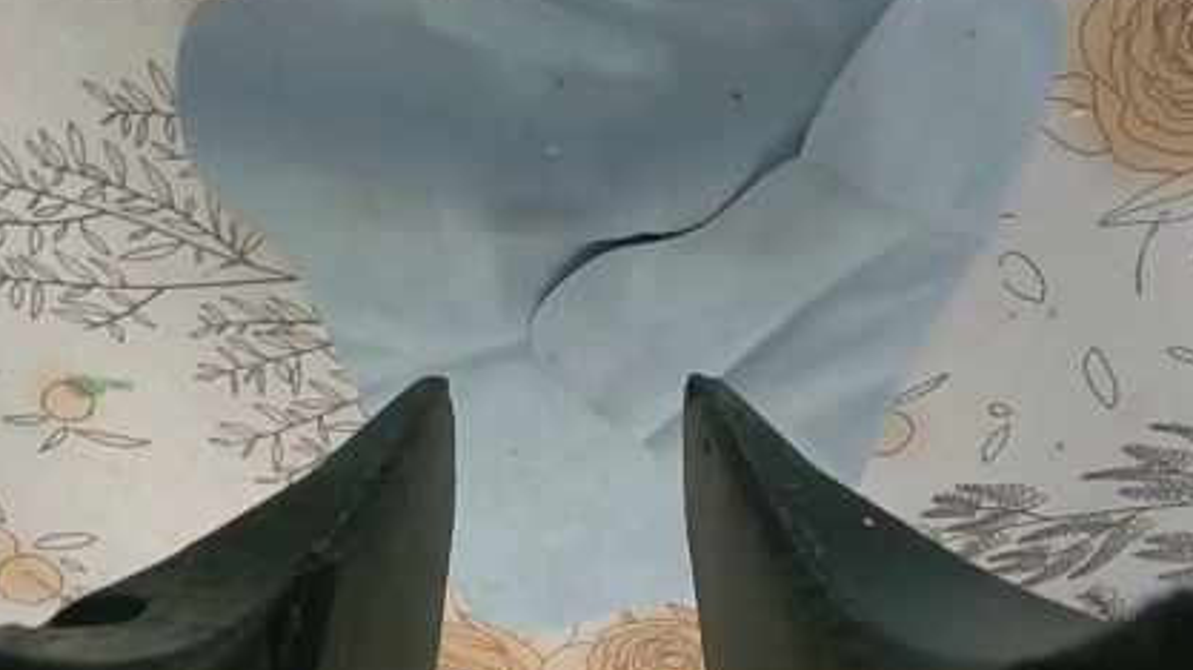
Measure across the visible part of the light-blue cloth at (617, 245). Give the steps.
Physical size ≈ 10.7 cm
Opposite edges: (333, 333), (1036, 117)
Size in the image = √((1036 − 333)² + (333 − 117)²) = 735 px
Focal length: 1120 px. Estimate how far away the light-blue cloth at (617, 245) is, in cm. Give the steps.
Distance from the camera = focal length × physical size ÷ size in the image = 1120 × 10.7 ÷ 735 = 16.3 cm
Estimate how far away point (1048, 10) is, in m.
0.15
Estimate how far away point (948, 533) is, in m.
0.20
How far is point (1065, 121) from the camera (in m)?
0.16
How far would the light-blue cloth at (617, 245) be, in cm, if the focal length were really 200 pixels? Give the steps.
Distance from the camera = focal length × physical size ÷ size in the image = 200 × 10.7 ÷ 735 = 2.9 cm
